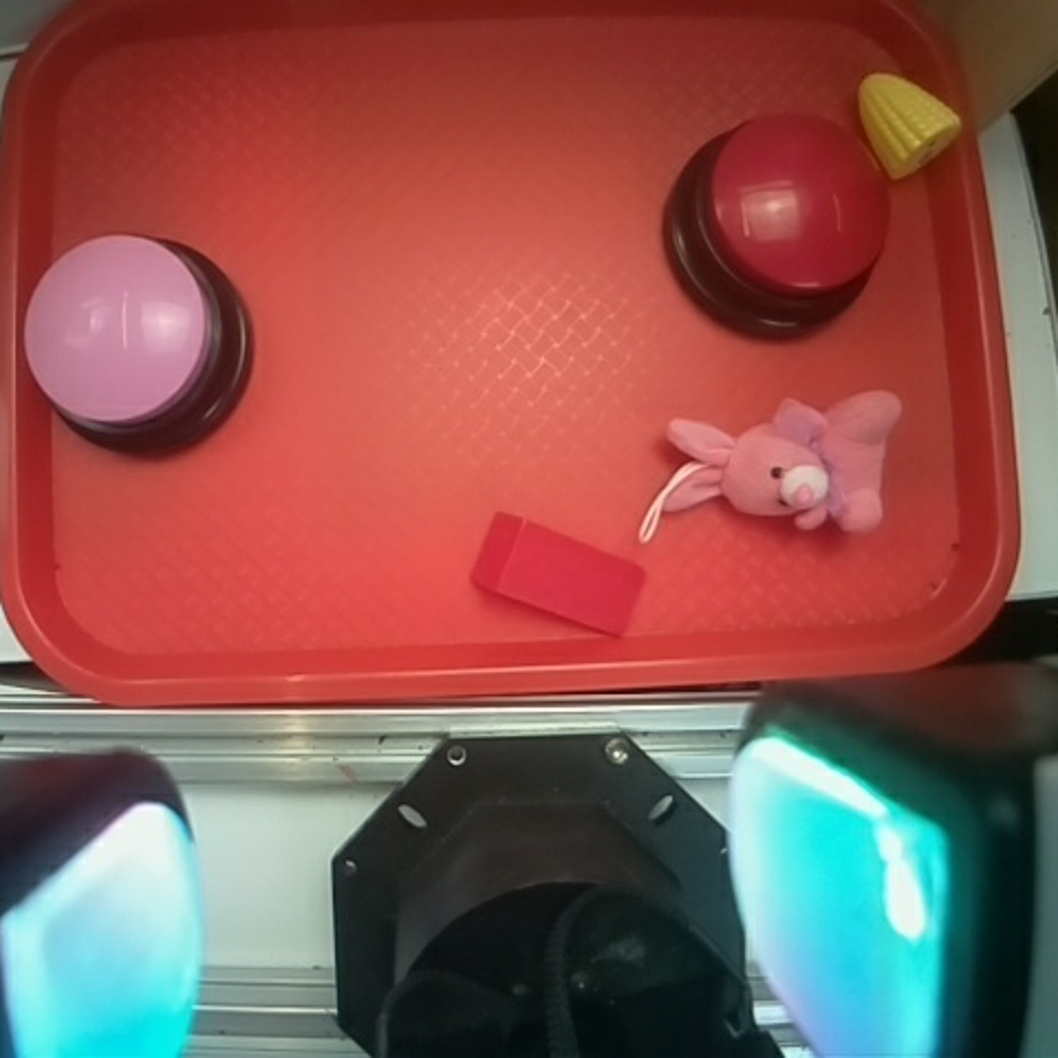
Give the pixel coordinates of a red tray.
(466,673)
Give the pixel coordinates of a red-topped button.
(783,210)
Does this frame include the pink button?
Yes.
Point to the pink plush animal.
(785,468)
